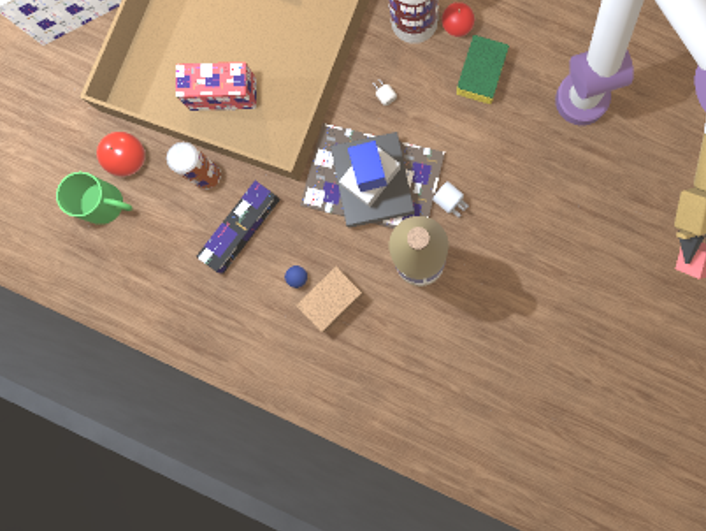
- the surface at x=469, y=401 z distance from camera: 4.0 feet
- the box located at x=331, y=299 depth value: 3.9 feet
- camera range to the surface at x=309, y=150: 4.2 feet
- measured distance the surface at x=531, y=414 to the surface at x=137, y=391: 2.1 feet
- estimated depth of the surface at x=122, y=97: 4.4 feet
